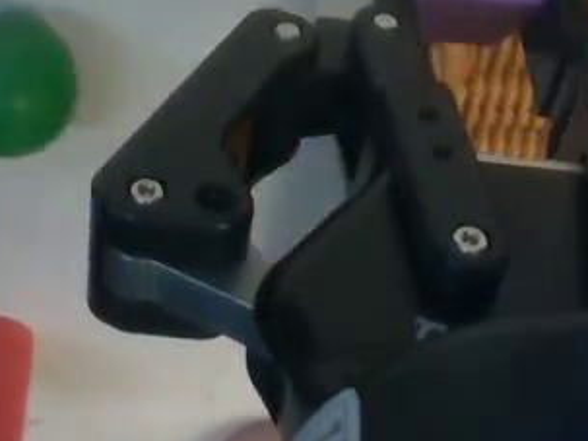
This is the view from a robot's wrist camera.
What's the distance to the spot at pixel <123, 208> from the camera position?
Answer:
about 15.1 centimetres
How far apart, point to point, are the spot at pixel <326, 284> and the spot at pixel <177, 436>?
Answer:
about 39.0 centimetres
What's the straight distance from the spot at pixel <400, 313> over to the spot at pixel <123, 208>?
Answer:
about 3.9 centimetres
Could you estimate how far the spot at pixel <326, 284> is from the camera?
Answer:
about 14.0 centimetres
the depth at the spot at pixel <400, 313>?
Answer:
about 13.6 centimetres
